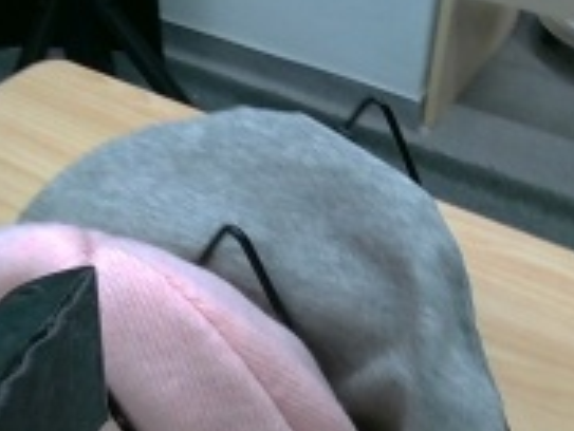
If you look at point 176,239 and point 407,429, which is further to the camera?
point 176,239

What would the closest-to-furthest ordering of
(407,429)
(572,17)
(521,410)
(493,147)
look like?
(407,429) → (521,410) → (572,17) → (493,147)

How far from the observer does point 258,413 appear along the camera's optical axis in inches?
6.87

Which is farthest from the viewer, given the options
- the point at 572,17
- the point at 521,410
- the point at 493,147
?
the point at 493,147

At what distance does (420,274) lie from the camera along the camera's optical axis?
0.652 feet

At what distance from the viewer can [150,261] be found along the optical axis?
0.177 meters

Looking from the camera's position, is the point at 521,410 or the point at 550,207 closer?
the point at 521,410

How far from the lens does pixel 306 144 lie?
22.1cm

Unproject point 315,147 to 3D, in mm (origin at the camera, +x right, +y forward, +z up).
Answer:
(9, 219, 21)

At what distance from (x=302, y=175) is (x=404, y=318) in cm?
5.5

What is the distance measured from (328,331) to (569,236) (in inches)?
47.75

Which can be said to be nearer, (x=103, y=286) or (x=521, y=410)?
(x=103, y=286)

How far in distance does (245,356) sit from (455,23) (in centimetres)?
140.4

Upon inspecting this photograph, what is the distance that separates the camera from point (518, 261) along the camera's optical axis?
1.470 feet

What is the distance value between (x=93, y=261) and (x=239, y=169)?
0.240 ft

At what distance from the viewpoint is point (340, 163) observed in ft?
0.702

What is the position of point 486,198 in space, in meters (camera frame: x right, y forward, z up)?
(0.405, 1.394, 0.034)

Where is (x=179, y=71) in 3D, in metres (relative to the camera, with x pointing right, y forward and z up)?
(-0.271, 1.771, 0.362)

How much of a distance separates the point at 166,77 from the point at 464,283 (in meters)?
1.422

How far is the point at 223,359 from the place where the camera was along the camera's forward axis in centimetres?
17.2

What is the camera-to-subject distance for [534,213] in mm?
1358

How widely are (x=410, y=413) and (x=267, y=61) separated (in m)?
1.581

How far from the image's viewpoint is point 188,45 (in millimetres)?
1824
